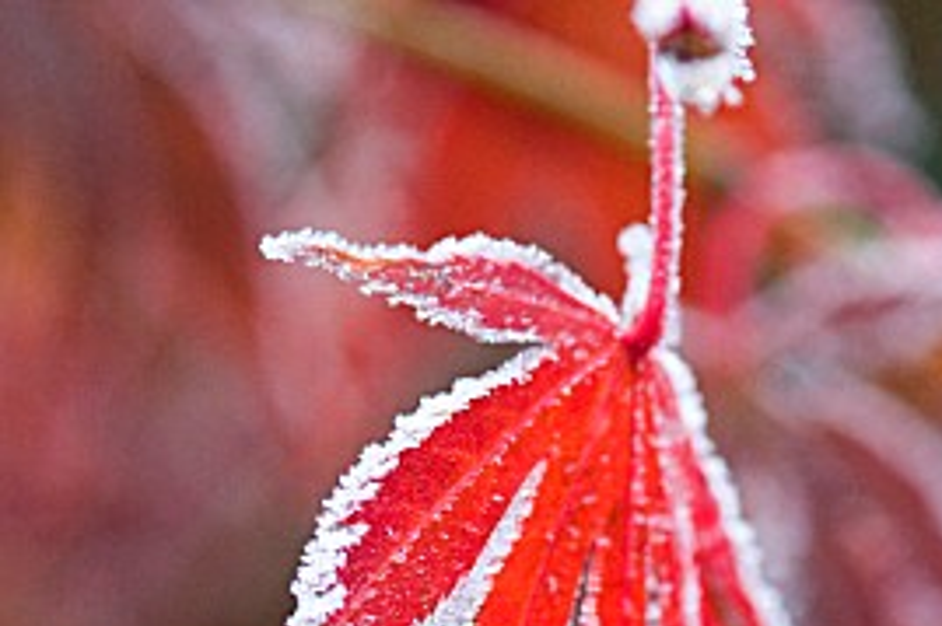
Measure longest side of the leaf stem. Reply in plain English.

Estimated 0.6 inches.

How far away does the leaf stem sit from the point where this was shot? Reply in plain English.

The depth is 8.8 inches.

